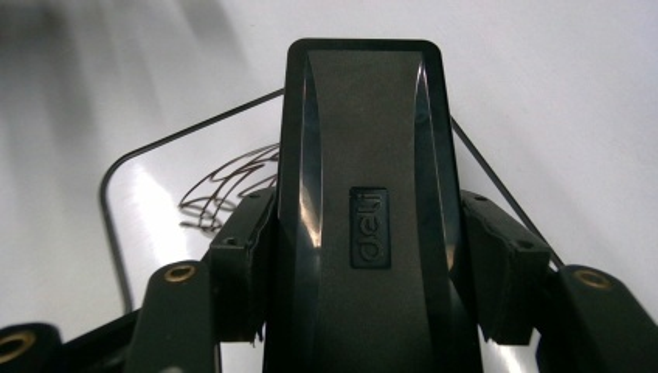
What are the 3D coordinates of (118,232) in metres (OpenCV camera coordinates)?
(-0.091, 0.020, 0.146)

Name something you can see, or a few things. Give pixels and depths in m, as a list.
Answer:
- black eraser [365,204]: 0.078 m

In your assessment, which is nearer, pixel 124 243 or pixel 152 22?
pixel 124 243

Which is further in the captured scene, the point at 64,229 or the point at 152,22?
the point at 152,22

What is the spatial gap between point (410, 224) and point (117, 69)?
0.614ft

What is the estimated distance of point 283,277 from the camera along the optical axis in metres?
0.074

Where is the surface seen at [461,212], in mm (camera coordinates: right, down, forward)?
(31, 6, 78)

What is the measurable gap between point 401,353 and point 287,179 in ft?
0.148

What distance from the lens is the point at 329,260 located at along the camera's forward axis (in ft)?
0.244

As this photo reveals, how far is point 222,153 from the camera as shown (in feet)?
0.522

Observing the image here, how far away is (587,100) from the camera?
16.8 cm

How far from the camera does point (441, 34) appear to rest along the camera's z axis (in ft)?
0.613

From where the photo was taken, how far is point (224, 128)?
0.164m

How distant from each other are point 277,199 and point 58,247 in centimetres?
12.7

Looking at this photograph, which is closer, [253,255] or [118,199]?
[253,255]

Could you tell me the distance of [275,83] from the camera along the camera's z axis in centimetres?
17.6

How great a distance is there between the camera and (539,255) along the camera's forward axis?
60 mm
